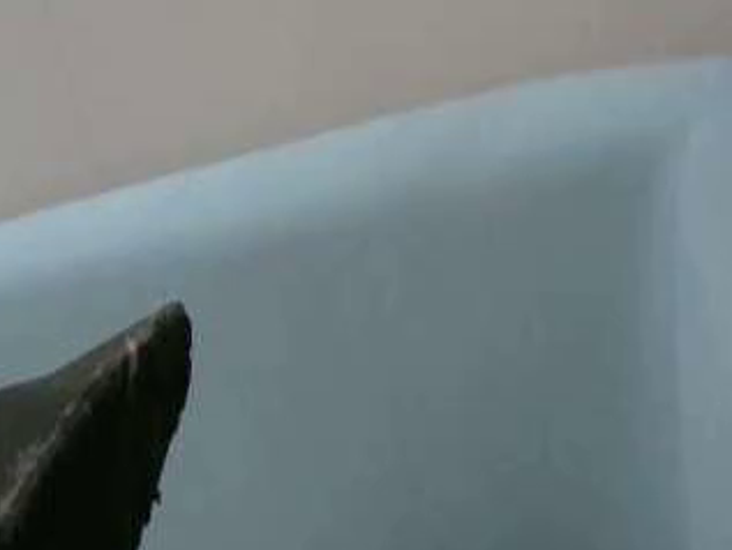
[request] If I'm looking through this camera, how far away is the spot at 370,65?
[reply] Approx. 75.7 centimetres
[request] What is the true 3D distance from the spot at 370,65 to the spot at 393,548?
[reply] Approx. 35.7 centimetres
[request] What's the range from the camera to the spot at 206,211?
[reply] Approx. 71.3 centimetres
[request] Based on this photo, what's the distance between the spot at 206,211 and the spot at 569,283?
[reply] Approx. 33.3 centimetres
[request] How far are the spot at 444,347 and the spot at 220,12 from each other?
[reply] Approx. 33.7 centimetres
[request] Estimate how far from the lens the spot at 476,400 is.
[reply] Approx. 67.2 centimetres
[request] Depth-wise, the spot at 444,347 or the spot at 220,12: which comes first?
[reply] The spot at 444,347
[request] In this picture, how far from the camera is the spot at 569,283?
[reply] Approx. 62.6 centimetres
